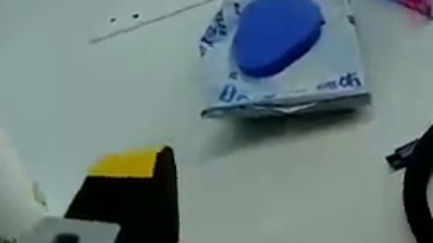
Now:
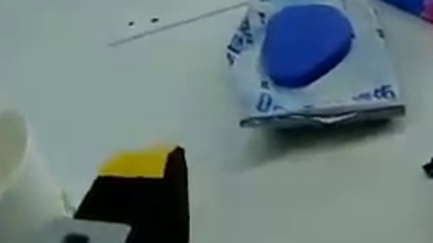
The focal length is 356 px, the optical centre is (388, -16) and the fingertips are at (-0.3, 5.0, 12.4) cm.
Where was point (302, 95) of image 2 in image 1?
[268, 85]
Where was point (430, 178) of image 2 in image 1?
[393, 170]
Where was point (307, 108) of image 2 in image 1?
[269, 98]
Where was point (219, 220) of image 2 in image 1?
[184, 211]
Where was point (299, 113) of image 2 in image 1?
[261, 103]
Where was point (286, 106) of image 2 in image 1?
[249, 96]
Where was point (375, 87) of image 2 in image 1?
[340, 75]
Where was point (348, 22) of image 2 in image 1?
[318, 9]
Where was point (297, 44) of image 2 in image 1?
[268, 33]
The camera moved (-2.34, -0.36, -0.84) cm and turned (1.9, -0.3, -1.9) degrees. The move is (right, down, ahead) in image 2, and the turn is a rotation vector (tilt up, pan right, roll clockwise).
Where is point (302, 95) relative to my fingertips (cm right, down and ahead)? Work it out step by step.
Same point in image 1: (268, 85)
Lens distortion: too large to triangulate
Depth ≈ 22.8 cm
Right of the camera ≈ -5.8 cm
Down from the camera ≈ 7.5 cm
From the fingertips = (right, down, depth) - fingertips = (-5.8, 7.5, 22.8) - (-0.3, 5.0, 12.4) = (-5.5, 2.5, 10.4) cm
Is that point where the fingertips would close? no
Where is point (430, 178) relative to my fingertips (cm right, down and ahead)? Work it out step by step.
Same point in image 1: (393, 170)
Lens distortion: too large to triangulate
Depth ≈ 17.7 cm
Right of the camera ≈ 2.3 cm
Down from the camera ≈ 10.9 cm
From the fingertips = (right, down, depth) - fingertips = (2.3, 10.9, 17.7) - (-0.3, 5.0, 12.4) = (2.6, 5.9, 5.3) cm
Is that point where the fingertips would close? no
